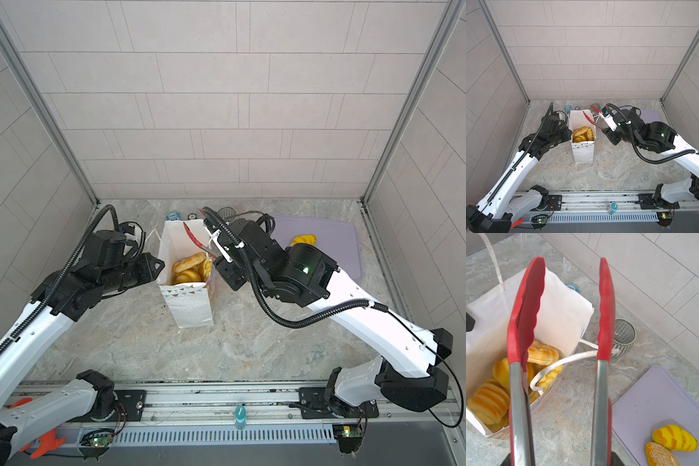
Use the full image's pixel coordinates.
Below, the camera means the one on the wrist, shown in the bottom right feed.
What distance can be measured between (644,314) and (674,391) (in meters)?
0.266

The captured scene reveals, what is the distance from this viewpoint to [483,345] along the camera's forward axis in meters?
0.258

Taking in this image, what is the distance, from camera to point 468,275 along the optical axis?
536 mm

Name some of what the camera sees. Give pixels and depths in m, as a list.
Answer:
- striped yellow bread (674, 441): 0.454 m
- striped cup (623, 336): 0.545 m

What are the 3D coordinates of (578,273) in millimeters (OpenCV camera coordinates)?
(-22, -266, 682)

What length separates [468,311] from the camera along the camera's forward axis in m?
0.210

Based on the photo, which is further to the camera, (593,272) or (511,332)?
(593,272)

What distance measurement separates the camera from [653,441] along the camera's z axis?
1.558ft

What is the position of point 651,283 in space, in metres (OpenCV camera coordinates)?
(0.210, -0.190, 0.594)

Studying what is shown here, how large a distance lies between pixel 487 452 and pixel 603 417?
0.394 meters

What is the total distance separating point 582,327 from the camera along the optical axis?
260mm

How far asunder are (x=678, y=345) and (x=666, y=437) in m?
0.320

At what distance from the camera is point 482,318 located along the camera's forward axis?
23.2 cm

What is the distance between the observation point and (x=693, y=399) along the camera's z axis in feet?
1.902

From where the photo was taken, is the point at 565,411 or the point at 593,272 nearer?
the point at 565,411

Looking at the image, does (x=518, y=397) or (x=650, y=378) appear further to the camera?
(x=650, y=378)

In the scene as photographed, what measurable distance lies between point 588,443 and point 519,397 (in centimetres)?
39.8

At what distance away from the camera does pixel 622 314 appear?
657 mm
